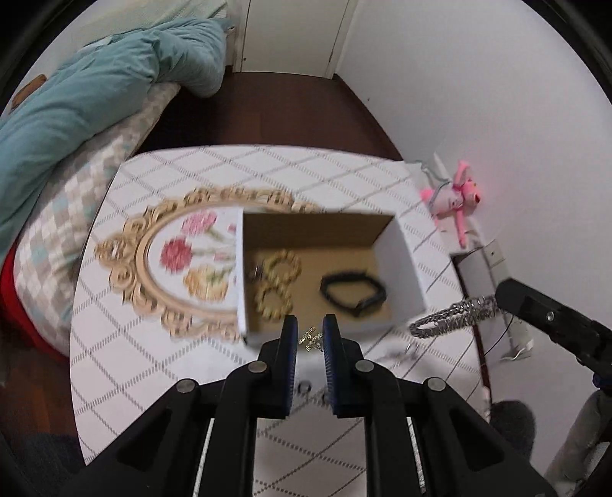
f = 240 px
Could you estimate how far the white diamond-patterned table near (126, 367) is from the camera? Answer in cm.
17.9 centimeters

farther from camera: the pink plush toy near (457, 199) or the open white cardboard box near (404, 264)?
The pink plush toy

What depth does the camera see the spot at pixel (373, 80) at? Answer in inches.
47.8 inches

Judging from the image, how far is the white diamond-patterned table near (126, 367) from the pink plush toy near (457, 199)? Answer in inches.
38.2 inches

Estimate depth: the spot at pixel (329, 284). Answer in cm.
27.4 centimeters

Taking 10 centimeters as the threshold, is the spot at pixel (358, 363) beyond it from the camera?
No

